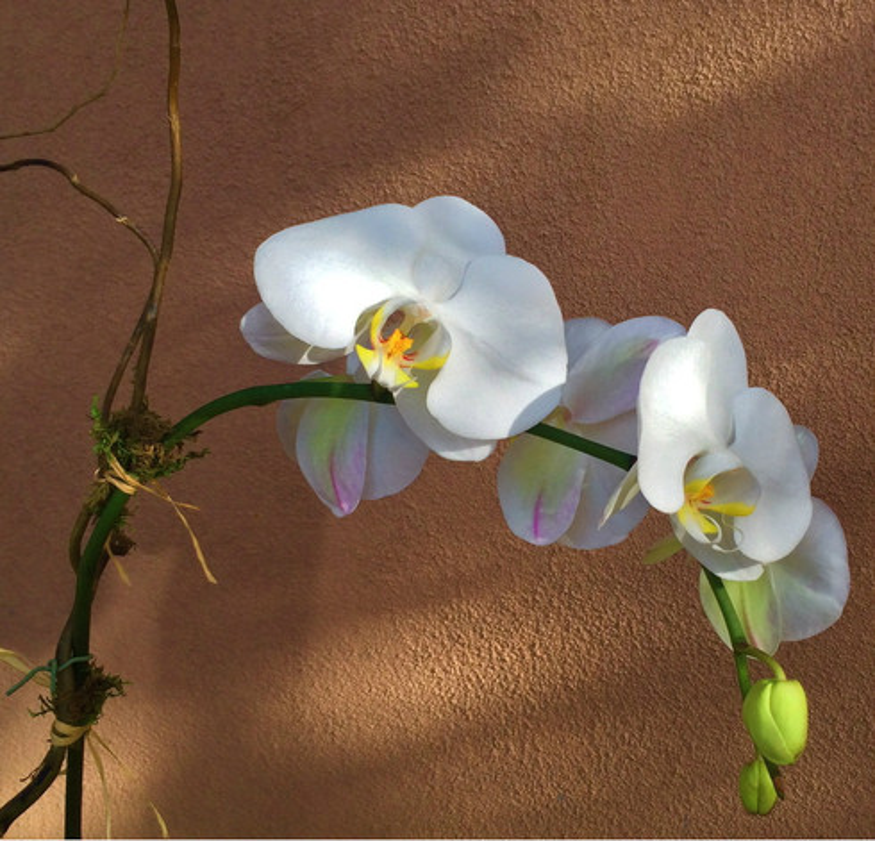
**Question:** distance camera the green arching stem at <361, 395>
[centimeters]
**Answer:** 42.6 centimeters

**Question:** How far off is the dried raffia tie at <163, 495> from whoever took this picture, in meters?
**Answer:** 0.454 meters

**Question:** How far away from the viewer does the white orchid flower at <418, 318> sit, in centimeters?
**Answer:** 42.9 centimeters

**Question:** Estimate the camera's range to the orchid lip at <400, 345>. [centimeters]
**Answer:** 41.7 centimeters

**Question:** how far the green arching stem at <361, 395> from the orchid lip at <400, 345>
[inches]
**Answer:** 0.8 inches

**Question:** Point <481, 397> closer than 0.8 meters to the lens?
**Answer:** yes

